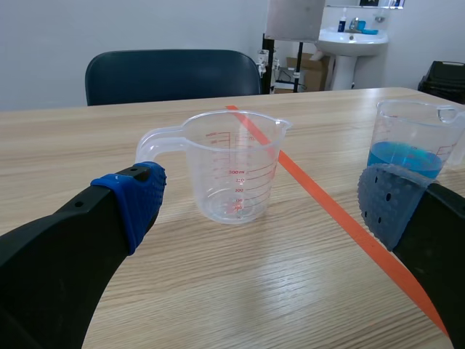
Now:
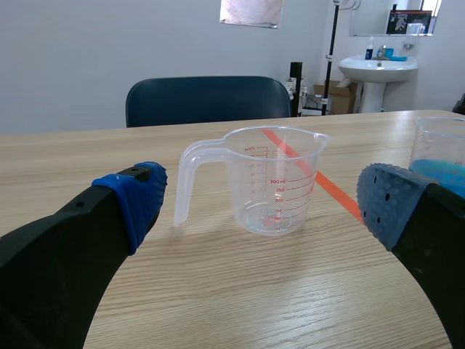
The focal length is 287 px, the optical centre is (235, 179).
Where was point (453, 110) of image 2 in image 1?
[418, 86]
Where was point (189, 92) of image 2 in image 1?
[154, 67]
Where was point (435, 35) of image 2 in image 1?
[405, 9]
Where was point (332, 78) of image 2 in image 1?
[305, 51]
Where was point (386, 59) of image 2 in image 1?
[358, 32]
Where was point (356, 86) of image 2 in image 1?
[328, 60]
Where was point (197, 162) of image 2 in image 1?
[156, 151]
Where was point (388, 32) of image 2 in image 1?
[361, 3]
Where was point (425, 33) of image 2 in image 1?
[396, 5]
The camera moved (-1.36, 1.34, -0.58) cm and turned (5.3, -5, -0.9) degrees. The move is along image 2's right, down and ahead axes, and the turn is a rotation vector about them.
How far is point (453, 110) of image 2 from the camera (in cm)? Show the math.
In image 1: (418, 86)
Lens distortion: small
Corrected for the turn = (418, 86) rotated by (-5.3, 5, 0.9) degrees = (451, 113)
Parallax in y = 113 - 110 = 3 px, too small to triangulate
Depth by eye ≈ 236.6 cm
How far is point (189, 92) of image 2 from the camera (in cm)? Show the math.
In image 1: (154, 67)
Lens distortion: small
Corrected for the turn = (154, 67) rotated by (-5.3, 5, 0.9) degrees = (184, 97)
Parallax in x = 184 - 189 = -5 px, too small to triangulate
Depth by eye ≈ 74.2 cm
